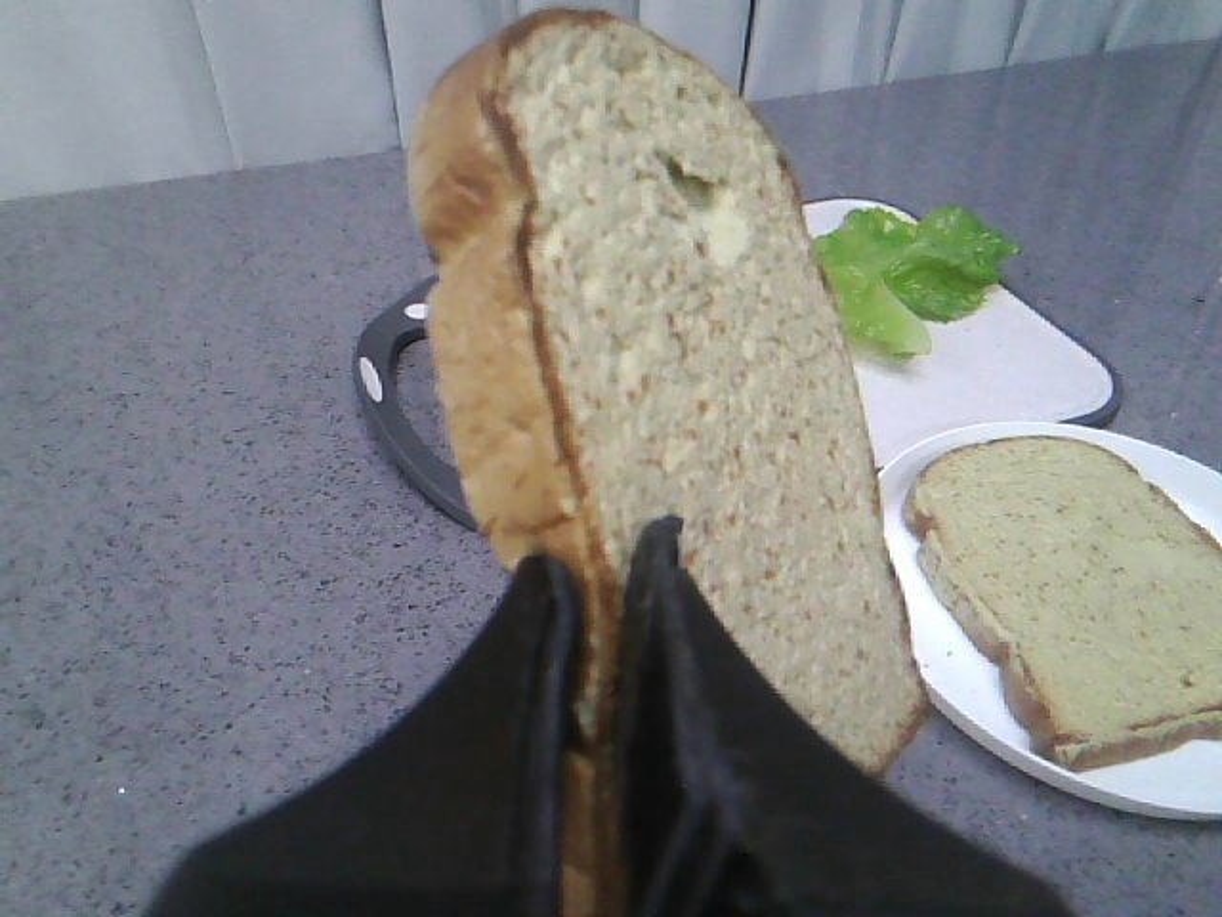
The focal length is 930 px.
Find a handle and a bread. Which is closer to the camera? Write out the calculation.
Handle: pixel (396, 329), depth ~ 49.2 cm
Bread: pixel (1066, 564), depth ~ 35.1 cm
Compare the depths: 35.1 < 49.2
Closer to the camera: bread
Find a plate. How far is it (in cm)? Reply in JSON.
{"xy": [1173, 784], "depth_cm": 30.2}
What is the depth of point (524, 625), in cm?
9.9
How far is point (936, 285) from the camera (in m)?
0.52
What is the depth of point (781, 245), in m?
0.18
